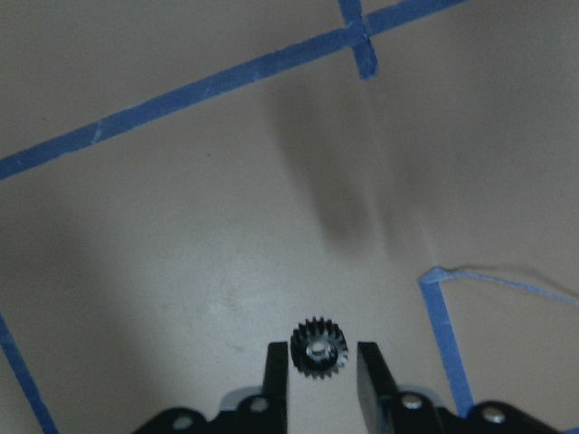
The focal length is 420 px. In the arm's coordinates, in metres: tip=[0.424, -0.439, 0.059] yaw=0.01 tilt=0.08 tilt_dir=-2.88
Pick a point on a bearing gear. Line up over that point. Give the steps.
Bearing gear: pixel (317, 345)
Going straight down, the gripper lands at: (322, 345)
Offset right in the picture ≈ -0.003 m
Offset up in the picture ≈ -0.001 m
Picture right, in the arm's axes = (cos(yaw), sin(yaw)) = (cos(0.01), sin(0.01)) = (1.000, 0.010)
Picture up, in the arm's axes = (-sin(yaw), cos(yaw)) = (-0.010, 1.000)
Move = offset right × picture right + offset up × picture up = -0.003 × (1.000, 0.010) + (-0.001) × (-0.010, 1.000) = (-0.003, -0.001) m
New position = tip + move = (0.424, -0.439) + (-0.003, -0.001) = (0.421, -0.440) m
Distance to move = √((-0.003)² + (-0.001)²) = 0.003 m
Lined up before moving (within 0.02 m)? 0.003 < 0.02, so yes
